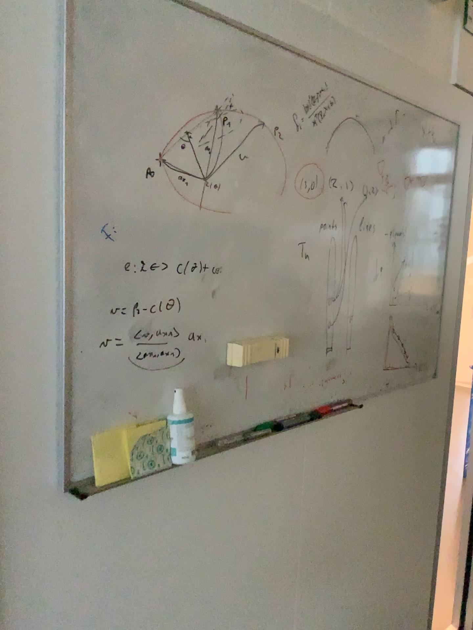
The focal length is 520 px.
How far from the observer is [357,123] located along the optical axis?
118 centimetres

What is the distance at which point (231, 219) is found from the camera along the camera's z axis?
95 cm

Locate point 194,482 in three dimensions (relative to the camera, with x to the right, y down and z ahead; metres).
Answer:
(-0.08, 0.33, 0.99)

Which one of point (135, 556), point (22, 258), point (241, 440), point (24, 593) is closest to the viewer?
point (22, 258)

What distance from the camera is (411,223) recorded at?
4.62ft

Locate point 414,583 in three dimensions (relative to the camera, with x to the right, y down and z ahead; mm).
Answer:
(581, 897, 1709)

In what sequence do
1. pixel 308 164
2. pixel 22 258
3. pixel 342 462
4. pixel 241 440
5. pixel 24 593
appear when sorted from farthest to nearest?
pixel 342 462 > pixel 308 164 > pixel 241 440 > pixel 24 593 > pixel 22 258

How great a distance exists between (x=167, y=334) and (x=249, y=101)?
442 mm

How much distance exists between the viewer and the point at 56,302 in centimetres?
74

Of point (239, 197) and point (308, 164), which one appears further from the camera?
point (308, 164)

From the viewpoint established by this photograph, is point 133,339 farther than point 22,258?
Yes

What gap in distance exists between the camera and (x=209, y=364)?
952 millimetres

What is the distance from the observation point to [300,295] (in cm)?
111

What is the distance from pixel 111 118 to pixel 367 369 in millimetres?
879

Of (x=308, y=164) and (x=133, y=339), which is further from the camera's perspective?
(x=308, y=164)

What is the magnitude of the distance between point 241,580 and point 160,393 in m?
0.50

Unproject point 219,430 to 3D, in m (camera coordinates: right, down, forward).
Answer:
(-0.03, 0.23, 0.99)

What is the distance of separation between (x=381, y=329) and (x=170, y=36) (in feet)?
2.85

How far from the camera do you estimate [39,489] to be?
763 millimetres

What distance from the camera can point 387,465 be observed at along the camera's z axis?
1493mm

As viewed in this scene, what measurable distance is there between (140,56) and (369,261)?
73cm

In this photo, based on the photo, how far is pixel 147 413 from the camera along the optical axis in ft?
2.87

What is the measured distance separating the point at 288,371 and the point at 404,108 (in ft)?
2.43
